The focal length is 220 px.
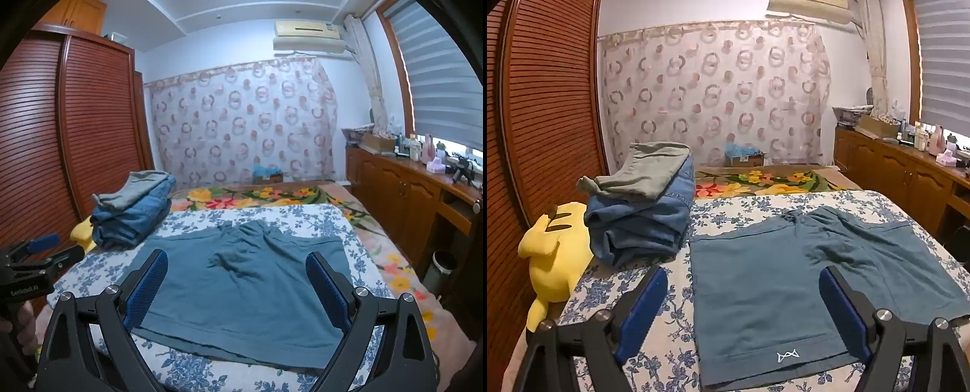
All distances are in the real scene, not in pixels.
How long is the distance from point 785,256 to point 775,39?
219.5 cm

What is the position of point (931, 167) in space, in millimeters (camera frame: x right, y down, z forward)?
(1252, -206, 956)

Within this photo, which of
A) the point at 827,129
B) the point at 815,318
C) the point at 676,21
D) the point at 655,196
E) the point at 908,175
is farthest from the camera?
the point at 827,129

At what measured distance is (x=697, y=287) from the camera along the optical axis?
28.4cm

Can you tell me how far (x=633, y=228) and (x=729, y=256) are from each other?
0.156 m

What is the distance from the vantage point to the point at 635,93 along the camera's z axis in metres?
1.889

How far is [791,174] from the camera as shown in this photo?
57.48 inches

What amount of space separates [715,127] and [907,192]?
1.753m

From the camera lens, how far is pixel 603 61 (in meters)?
1.703

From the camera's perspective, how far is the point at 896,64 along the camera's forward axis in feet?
4.599

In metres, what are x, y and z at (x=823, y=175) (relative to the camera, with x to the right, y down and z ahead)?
(0.643, -0.143, 1.425)

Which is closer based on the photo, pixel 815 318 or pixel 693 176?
pixel 815 318

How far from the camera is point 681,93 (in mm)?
1942

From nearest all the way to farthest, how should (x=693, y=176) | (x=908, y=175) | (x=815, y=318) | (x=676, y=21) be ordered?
(x=815, y=318)
(x=693, y=176)
(x=908, y=175)
(x=676, y=21)

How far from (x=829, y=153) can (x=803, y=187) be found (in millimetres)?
1262

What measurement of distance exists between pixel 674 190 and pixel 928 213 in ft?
4.880

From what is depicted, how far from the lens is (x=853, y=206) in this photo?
0.469 metres

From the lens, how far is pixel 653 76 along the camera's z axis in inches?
72.64

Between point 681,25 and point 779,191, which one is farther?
point 681,25

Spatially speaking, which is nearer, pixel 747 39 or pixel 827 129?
pixel 747 39

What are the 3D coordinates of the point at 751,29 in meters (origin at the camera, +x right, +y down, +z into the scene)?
(0.193, -1.612, 1.712)

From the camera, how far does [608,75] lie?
5.808 ft

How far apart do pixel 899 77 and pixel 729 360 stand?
2400 millimetres
